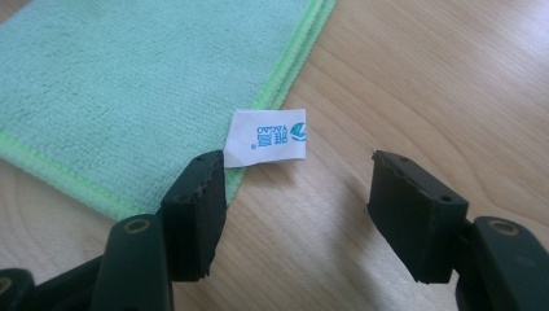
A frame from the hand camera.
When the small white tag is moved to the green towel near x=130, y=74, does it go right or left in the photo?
left
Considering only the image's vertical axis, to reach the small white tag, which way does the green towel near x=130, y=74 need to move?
down
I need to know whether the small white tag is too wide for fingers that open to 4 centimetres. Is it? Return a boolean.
False
